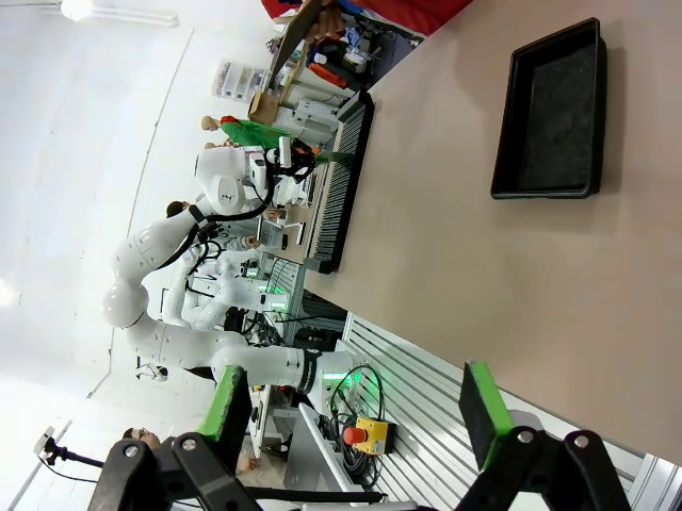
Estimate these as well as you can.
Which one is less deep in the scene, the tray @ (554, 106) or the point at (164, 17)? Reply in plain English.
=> Going with the tray @ (554, 106).
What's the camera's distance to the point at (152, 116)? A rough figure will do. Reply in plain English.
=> About 15 ft.
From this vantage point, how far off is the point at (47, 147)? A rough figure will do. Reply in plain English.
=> 13 ft from the camera.
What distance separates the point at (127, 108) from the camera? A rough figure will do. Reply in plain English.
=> Roughly 14 ft from the viewpoint.
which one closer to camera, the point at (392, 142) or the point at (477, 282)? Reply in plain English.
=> The point at (477, 282) is nearer the lens.
